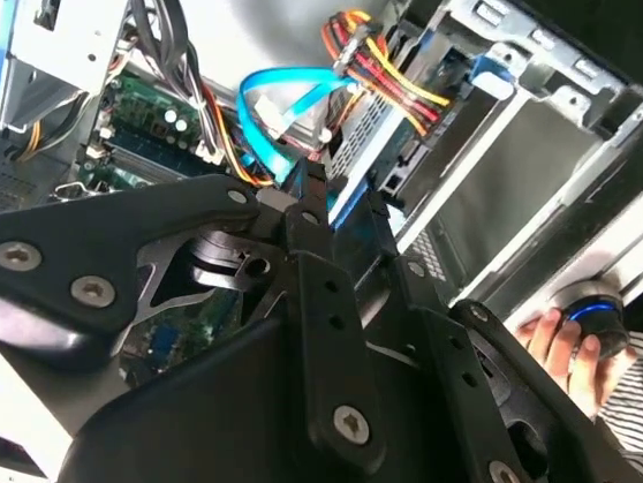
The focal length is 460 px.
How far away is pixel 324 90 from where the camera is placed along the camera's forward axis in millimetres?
271

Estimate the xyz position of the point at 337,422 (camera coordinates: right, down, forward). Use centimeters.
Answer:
(0.2, 2.5, 6.4)

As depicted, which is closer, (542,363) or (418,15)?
(418,15)

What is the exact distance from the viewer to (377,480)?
0.218ft

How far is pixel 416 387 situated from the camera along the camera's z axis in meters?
0.087

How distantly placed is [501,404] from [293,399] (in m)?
0.060

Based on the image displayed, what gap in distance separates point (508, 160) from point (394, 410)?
24.1 centimetres

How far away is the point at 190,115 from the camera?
32.6cm

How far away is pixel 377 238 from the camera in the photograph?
0.430ft

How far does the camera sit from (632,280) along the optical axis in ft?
1.532

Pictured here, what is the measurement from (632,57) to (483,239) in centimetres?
13.3

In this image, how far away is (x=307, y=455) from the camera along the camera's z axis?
6.1 cm

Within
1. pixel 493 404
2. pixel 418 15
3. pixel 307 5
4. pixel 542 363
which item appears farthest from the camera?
pixel 542 363

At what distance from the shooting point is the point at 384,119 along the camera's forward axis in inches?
8.38

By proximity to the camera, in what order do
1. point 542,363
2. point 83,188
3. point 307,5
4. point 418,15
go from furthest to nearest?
point 542,363 → point 83,188 → point 307,5 → point 418,15

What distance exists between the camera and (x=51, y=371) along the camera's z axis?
0.210 feet

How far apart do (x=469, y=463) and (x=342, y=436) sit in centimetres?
2.1

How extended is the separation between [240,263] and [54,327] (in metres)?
0.051

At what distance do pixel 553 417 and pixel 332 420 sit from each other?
5.5 centimetres

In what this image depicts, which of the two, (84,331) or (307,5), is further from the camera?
(307,5)

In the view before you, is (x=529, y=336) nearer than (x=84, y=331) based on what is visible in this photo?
No

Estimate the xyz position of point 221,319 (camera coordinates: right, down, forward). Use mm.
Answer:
(-98, 76, 447)

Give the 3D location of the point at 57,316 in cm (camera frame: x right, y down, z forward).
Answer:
(-3.7, 1.0, 6.2)
